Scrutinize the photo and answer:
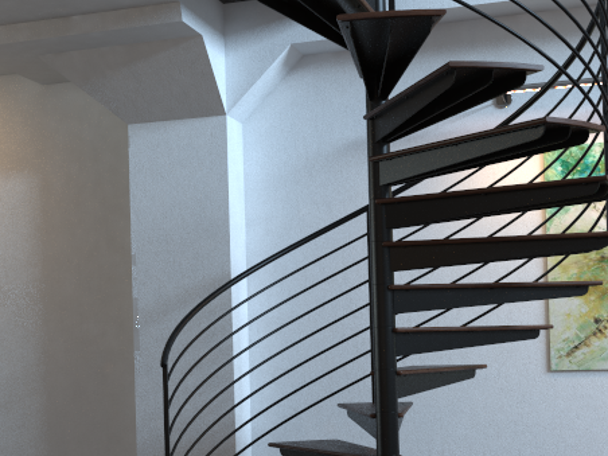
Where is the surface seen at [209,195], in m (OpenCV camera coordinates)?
(-0.54, -0.18, 6.76)

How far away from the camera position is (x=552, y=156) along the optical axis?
6606 millimetres

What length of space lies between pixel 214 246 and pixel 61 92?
153cm

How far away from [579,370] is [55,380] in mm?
3081

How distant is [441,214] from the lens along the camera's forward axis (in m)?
5.14

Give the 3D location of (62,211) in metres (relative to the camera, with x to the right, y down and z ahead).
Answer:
(-1.49, -0.10, 7.31)

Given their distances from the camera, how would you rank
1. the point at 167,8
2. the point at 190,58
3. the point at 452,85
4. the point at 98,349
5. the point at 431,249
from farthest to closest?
the point at 98,349, the point at 190,58, the point at 167,8, the point at 431,249, the point at 452,85

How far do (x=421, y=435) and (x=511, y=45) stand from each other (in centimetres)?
218

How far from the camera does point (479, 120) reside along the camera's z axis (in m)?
6.73

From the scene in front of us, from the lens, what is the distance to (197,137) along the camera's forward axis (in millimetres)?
6809

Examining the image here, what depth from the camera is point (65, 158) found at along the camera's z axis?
24.1 feet

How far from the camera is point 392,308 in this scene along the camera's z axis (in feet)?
17.2

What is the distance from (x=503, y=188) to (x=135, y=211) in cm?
260

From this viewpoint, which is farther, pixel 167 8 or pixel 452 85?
pixel 167 8

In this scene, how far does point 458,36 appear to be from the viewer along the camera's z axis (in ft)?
22.3

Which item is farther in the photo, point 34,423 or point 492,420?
point 34,423

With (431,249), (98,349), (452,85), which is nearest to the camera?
(452,85)

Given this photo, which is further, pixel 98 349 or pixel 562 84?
pixel 98 349

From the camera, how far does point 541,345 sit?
21.5ft

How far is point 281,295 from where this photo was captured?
6918mm

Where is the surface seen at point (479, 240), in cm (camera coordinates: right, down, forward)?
(74, 6, 518)

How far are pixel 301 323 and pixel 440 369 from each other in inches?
57.0

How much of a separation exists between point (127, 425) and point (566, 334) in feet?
8.53
